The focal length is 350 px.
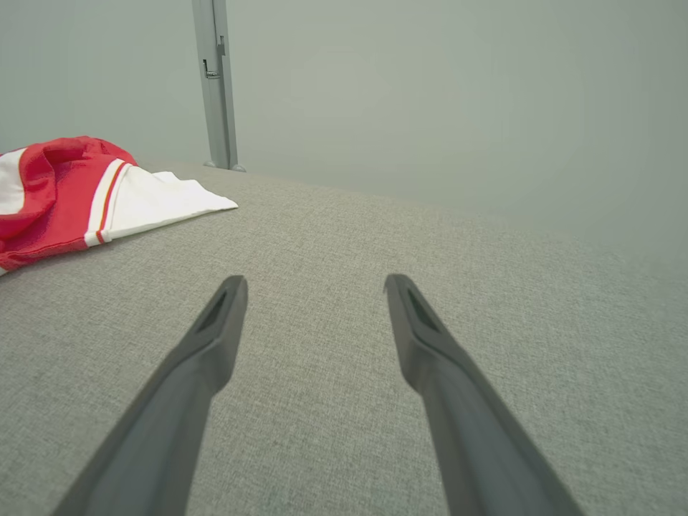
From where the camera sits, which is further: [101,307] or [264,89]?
[264,89]

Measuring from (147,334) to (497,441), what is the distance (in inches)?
7.50

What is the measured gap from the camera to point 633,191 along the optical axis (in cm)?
57.4

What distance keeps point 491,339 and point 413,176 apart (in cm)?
47.1

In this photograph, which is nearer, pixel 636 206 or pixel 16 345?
pixel 16 345

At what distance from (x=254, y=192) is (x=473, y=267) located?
0.221 metres

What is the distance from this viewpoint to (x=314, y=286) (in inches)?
9.49

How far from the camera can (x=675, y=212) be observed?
22.59 inches

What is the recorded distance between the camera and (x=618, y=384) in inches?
8.28

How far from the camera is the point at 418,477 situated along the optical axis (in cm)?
15.6

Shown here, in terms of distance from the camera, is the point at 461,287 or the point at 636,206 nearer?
the point at 461,287

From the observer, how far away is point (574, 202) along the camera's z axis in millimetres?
606

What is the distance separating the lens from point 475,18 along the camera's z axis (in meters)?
0.504

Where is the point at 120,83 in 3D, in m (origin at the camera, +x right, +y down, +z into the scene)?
(-0.469, -0.370, 0.688)

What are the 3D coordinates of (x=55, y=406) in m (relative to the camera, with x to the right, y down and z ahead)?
(-0.141, 0.074, 0.156)

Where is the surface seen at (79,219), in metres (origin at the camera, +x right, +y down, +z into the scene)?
(-0.211, -0.031, 0.260)

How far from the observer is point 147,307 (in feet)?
0.683

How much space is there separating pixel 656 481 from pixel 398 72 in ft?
1.843

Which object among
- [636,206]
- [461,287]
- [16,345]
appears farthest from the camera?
[636,206]

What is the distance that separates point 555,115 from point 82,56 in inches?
35.08

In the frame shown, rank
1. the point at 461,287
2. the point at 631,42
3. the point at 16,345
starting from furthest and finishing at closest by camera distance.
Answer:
the point at 631,42
the point at 461,287
the point at 16,345

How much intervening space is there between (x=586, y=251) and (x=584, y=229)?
34.4 cm

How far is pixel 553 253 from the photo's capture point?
1.063 ft
